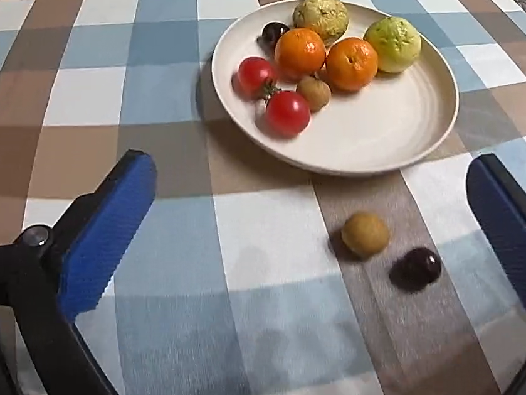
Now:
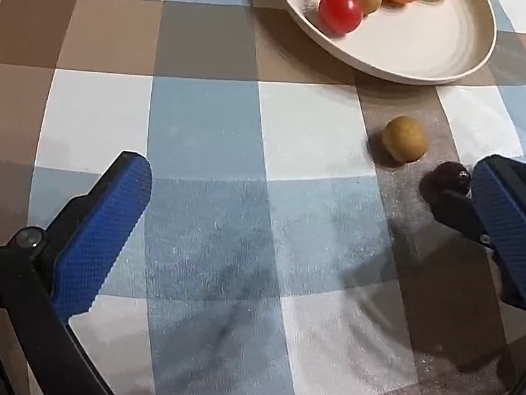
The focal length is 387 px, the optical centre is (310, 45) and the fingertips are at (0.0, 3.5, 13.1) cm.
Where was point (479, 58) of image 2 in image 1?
[443, 129]
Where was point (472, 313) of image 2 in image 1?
[456, 379]
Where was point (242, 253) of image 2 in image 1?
[211, 360]
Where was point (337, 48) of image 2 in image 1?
[284, 154]
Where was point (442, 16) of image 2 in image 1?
[401, 92]
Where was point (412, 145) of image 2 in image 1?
[370, 240]
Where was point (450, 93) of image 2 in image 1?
[416, 173]
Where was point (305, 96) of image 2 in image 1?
[260, 204]
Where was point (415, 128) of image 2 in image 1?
[373, 222]
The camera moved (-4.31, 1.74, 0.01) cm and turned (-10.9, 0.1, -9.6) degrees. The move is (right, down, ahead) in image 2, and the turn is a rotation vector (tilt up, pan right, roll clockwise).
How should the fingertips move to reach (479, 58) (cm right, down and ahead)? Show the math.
In image 1: (443, 129)
Lens distortion: too large to triangulate
Depth: about 30.1 cm
Right of the camera: about 14.1 cm
Down from the camera: about 1.1 cm
From the fingertips = (right, down, depth) - fingertips = (14.1, 1.1, 30.1) - (0.0, 3.5, 13.1) = (14.1, -2.4, 17.0) cm
Would closing now pinch that exact spot? no
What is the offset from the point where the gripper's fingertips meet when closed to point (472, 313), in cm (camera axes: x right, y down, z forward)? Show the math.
In image 1: (456, 379)
Lens distortion: too large to triangulate
Depth: about 18.0 cm
Right of the camera: about 10.0 cm
Down from the camera: about 16.5 cm
From the fingertips = (right, down, depth) - fingertips = (10.0, 16.5, 18.0) - (0.0, 3.5, 13.1) = (10.0, 13.0, 4.9) cm
Would closing now pinch that exact spot? no
